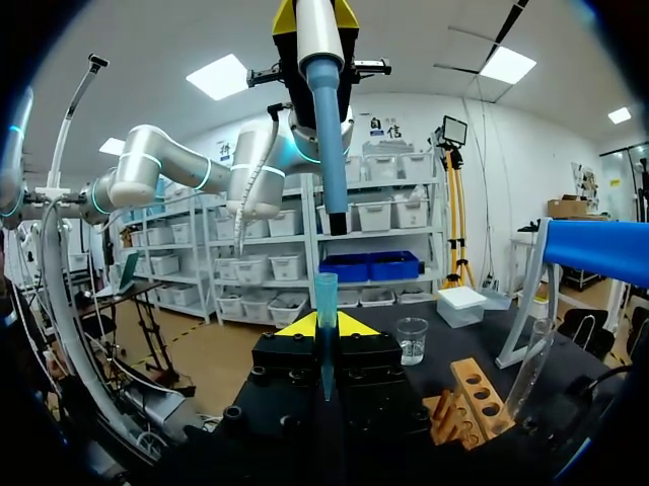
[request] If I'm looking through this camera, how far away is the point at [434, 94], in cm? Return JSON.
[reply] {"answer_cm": 205.5}
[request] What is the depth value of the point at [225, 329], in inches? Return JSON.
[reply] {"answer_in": 77.3}
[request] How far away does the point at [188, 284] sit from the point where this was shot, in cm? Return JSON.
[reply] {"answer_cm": 249.4}
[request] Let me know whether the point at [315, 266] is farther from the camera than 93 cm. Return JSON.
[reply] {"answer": true}
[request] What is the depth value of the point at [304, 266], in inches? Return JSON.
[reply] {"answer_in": 82.2}
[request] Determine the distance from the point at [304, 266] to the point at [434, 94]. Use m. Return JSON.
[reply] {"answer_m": 2.655}
